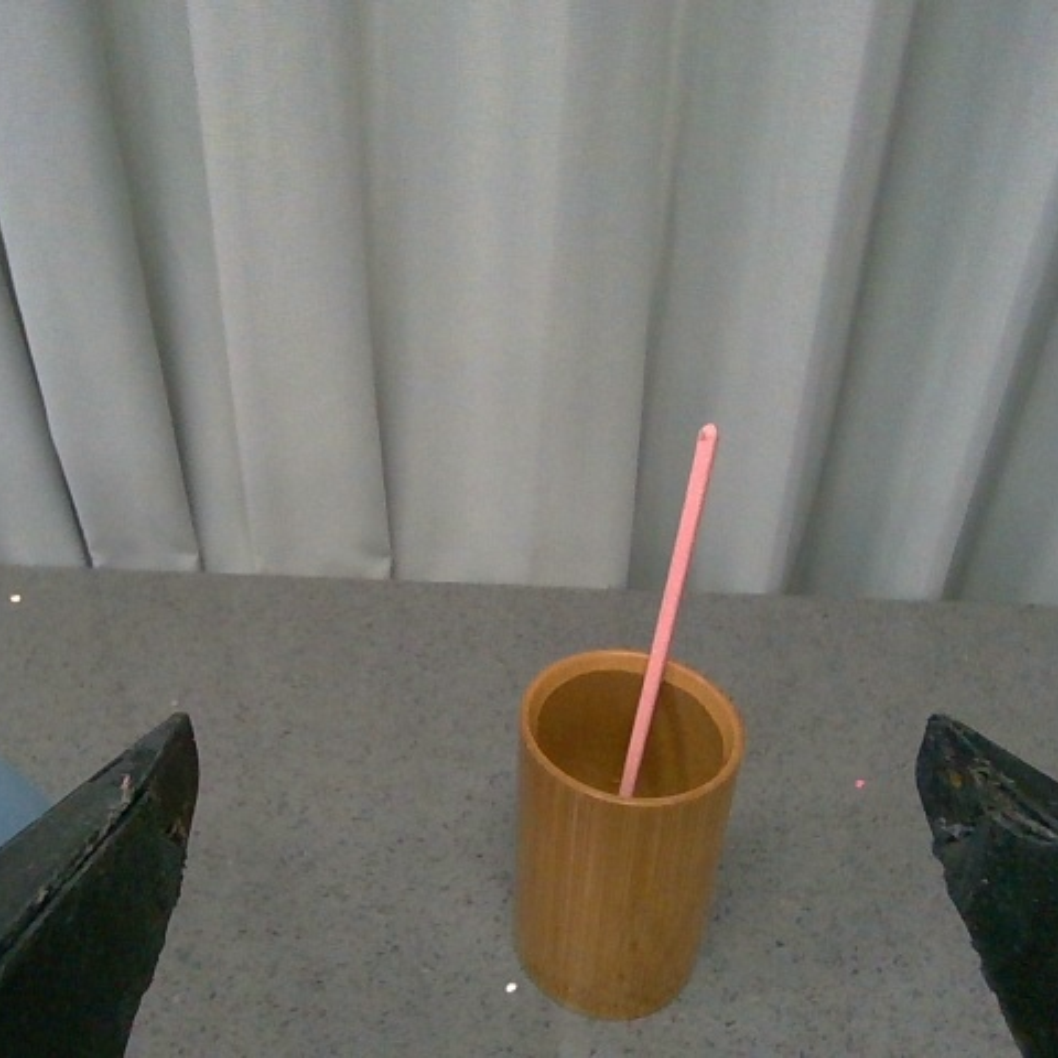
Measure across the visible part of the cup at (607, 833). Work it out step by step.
Physical size ≈ 7.5 cm
Endpoints: (519, 832), (722, 835)
Size in the image = √((722 − 519)² + (835 − 832)²) = 203 px
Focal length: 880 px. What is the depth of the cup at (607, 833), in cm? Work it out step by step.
Distance = focal length × physical size / size in the image = 880 × 7.5 / 203 = 32.5 cm
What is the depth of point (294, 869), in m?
0.423
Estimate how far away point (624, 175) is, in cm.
48.9
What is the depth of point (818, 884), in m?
0.415
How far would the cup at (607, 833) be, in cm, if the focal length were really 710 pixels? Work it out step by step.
Distance = focal length × physical size / size in the image = 710 × 7.5 / 203 = 26.2 cm
